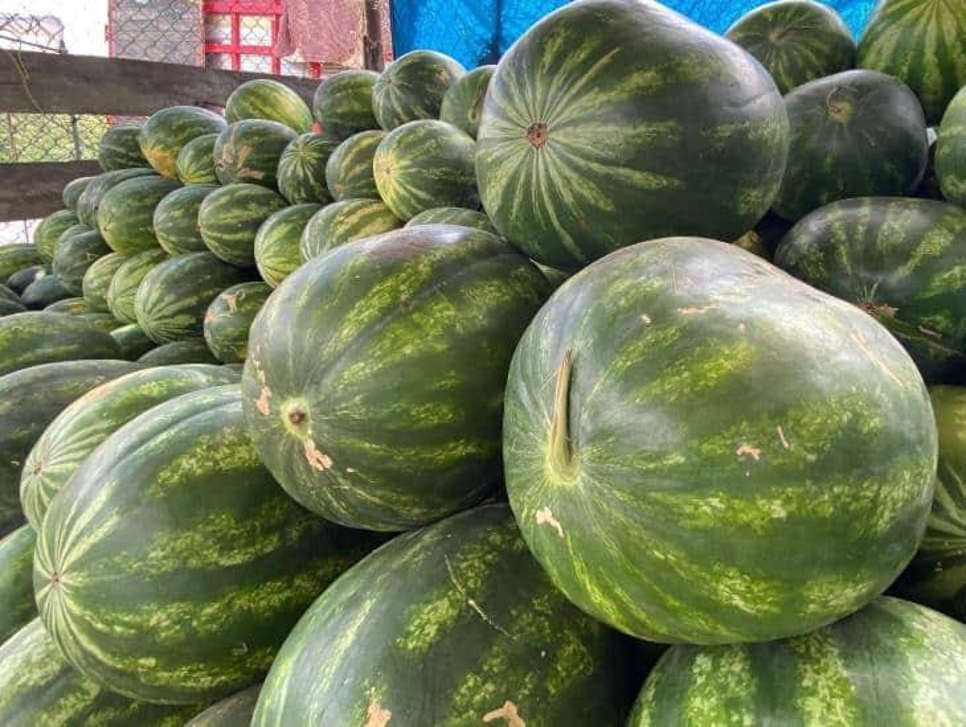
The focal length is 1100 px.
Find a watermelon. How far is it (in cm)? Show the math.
Position in the image: (713, 448)
Edges: (511, 369), (920, 528)
Size in pixels = √((920 − 511)² + (528 − 369)²) = 439 px
Actual size ≈ 30.0 cm
Distance = focal length × actual size ÷ size in pixels = 1100 × 30.0 ÷ 439 = 75.2 cm
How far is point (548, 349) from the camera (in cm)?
82.4
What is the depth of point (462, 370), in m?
0.94
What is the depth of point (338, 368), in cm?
92.6
